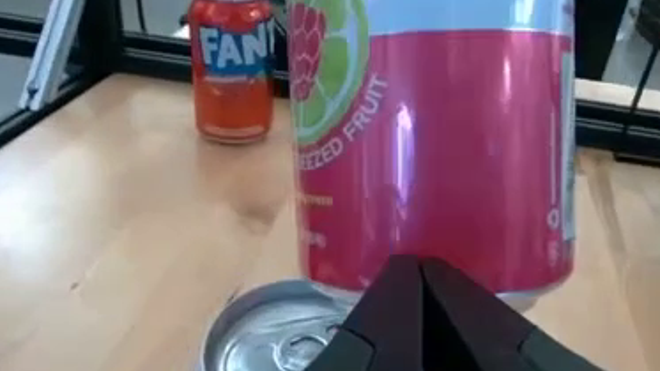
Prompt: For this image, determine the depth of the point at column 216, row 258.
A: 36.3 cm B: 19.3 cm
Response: A

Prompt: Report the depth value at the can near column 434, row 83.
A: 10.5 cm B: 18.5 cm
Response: A

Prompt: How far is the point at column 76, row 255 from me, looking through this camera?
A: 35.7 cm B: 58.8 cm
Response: A

